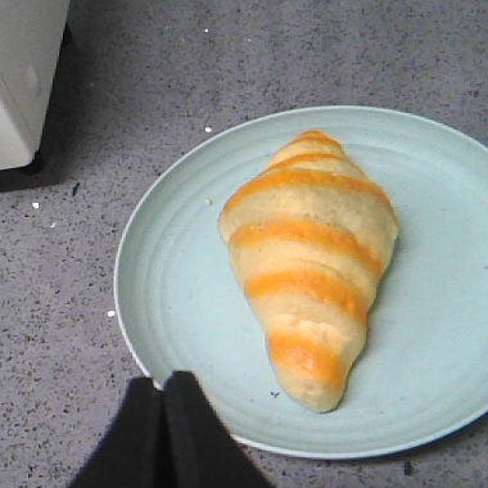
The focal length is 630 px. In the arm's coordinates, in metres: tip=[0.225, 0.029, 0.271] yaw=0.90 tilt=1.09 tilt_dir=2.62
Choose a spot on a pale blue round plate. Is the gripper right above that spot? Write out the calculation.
Pale blue round plate: pixel (462, 316)
Spot straight below the gripper: below the picture
Gap right in the picture ~ 0.093 m
Gap up in the picture ~ 0.108 m
Picture right, in the arm's axes = (cos(yaw), sin(yaw)) = (cos(0.90), sin(0.90)) = (0.622, 0.783)
Picture up, in the arm's axes = (-sin(yaw), cos(yaw)) = (-0.783, 0.622)
Move = gap right * picture right + gap up * picture up = 0.093 * (0.622, 0.783) + 0.108 * (-0.783, 0.622) = (-0.027, 0.140) m
Goal = tip + move = (0.225, 0.029) + (-0.027, 0.140) = (0.198, 0.169) m
Length of the move = sqrt((-0.027)**2 + 0.140**2) = 0.143 m
Lined up (within 0.02 m)? 0.143 >= 0.02, so no
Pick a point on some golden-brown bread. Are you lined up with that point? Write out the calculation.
Golden-brown bread: pixel (308, 231)
Spot straight below the gripper: below the picture
Gap right in the picture ~ 0.035 m
Gap up in the picture ~ 0.136 m
Picture right, in the arm's axes = (cos(yaw), sin(yaw)) = (cos(0.90), sin(0.90)) = (0.622, 0.783)
Picture up, in the arm's axes = (-sin(yaw), cos(yaw)) = (-0.783, 0.622)
Move = gap right * picture right + gap up * picture up = 0.035 * (0.622, 0.783) + 0.136 * (-0.783, 0.622) = (-0.085, 0.112) m
Goal = tip + move = (0.225, 0.029) + (-0.085, 0.112) = (0.140, 0.141) m
Length of the move = sqrt((-0.085)**2 + 0.112**2) = 0.141 m
Lined up (within 0.02 m)? 0.141 >= 0.02, so no
